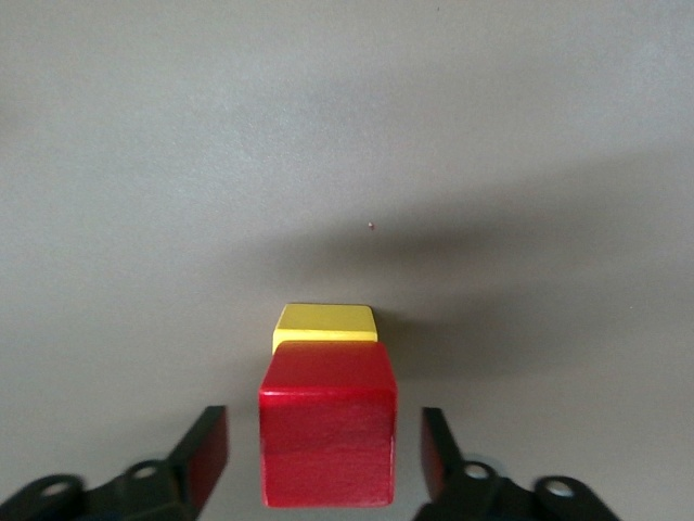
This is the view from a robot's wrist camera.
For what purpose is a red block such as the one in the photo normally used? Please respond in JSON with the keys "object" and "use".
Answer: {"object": "red block", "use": "stacking and building in play"}
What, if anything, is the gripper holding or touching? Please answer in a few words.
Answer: Nothing; its fingers are open.
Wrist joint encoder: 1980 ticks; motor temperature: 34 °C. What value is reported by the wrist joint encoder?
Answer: The wrist joint encoder reports 1980 ticks.
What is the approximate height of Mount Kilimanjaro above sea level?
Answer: Mount Kilimanjaro rises approximately 5,895 metres above sea level.
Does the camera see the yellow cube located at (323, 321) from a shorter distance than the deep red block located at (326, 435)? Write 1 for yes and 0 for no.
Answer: 0
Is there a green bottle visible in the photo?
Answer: No, there is no green bottle visible in the photo.
